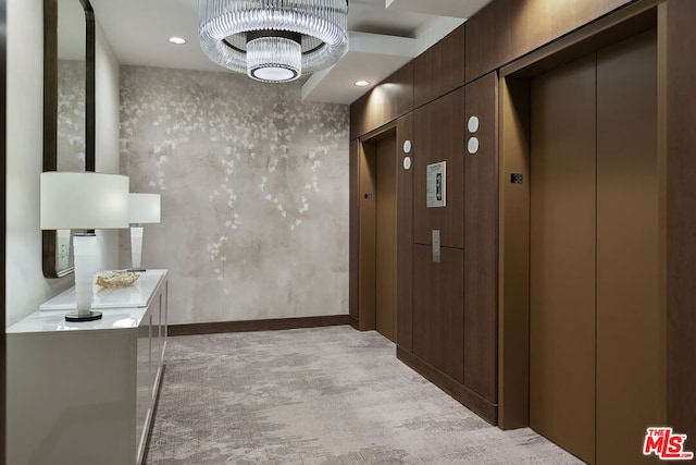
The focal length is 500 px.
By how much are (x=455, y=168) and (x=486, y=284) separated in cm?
90

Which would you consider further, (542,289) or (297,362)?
(297,362)

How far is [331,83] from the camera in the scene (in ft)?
16.7

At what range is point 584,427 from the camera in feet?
8.84

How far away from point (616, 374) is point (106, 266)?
4.02 m

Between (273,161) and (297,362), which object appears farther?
(273,161)

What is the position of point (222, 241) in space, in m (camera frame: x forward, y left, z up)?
(5.67, 1.42, -0.10)

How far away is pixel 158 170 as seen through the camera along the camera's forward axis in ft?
17.8

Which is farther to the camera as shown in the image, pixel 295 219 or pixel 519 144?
pixel 295 219

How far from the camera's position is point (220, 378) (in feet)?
13.4

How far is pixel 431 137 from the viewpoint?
3975mm

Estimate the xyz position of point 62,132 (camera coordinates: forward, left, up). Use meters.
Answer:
(2.97, 1.69, 0.59)

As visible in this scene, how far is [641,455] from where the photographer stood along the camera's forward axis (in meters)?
2.36

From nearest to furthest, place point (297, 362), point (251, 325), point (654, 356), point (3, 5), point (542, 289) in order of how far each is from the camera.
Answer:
point (3, 5) → point (654, 356) → point (542, 289) → point (297, 362) → point (251, 325)

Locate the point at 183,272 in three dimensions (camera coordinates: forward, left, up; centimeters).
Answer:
(554, 182, -44)

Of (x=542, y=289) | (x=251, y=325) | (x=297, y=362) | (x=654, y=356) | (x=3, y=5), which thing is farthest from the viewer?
(x=251, y=325)

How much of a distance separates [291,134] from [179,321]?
2.48m

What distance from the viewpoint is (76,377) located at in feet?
6.93

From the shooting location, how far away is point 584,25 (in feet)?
7.91

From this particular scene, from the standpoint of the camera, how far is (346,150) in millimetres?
6133

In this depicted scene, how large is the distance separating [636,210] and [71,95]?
3316 millimetres

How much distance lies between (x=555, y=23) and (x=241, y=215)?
13.1 feet

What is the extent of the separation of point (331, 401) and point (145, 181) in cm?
325
